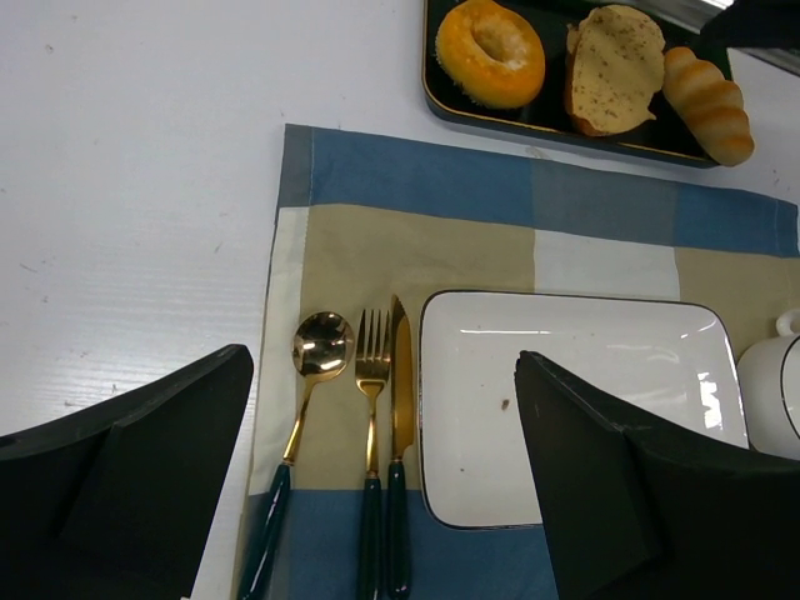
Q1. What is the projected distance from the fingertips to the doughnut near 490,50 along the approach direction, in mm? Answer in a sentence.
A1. Along the tool axis, the doughnut near 490,50 sits beyond the tool tip by 345mm.

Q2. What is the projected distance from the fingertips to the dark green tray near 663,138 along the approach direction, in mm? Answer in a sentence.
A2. Along the tool axis, the dark green tray near 663,138 sits beyond the tool tip by 317mm.

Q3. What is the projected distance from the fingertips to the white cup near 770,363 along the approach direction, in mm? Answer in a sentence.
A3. Along the tool axis, the white cup near 770,363 sits beyond the tool tip by 121mm.

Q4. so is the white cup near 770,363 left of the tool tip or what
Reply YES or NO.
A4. NO.

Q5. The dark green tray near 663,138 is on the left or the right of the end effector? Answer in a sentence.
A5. The dark green tray near 663,138 is positioned to the gripper's right.

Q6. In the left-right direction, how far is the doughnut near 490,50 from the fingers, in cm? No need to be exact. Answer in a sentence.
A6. The side-to-side move that centers the gripper on the doughnut near 490,50 is 8cm right.

